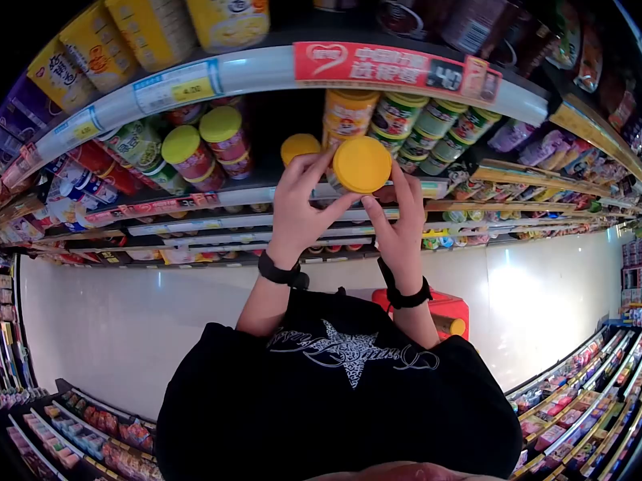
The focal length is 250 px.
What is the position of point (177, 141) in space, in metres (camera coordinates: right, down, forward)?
(-0.212, -0.146, 0.297)

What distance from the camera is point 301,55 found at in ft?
0.512

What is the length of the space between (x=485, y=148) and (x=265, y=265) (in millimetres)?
415

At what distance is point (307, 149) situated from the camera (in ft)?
1.235

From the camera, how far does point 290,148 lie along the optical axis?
0.376m

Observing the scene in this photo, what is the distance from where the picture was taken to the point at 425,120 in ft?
0.983

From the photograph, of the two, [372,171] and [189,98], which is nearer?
[189,98]

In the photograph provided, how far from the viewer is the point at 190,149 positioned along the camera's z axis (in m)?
0.304

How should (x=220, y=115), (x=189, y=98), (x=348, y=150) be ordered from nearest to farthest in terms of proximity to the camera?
(x=189, y=98), (x=348, y=150), (x=220, y=115)

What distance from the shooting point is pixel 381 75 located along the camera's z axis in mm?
173

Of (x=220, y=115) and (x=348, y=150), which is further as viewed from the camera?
(x=220, y=115)

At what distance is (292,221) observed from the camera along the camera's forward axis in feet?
0.909

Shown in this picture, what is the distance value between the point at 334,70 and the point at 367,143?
0.100m

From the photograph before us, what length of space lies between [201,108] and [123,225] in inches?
21.38

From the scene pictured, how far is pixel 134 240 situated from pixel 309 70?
1173 mm

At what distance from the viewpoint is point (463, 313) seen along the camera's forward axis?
91.3 centimetres

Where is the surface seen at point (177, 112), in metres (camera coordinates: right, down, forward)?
(-0.210, -0.186, 0.279)

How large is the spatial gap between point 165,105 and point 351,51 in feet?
0.578

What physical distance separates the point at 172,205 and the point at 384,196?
15.89 inches

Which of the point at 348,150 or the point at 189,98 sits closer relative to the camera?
the point at 189,98

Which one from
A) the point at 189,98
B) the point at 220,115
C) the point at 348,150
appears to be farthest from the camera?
the point at 220,115

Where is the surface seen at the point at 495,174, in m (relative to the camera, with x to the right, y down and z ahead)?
(0.345, -0.132, 0.386)

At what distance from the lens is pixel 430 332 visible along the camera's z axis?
1.116 ft
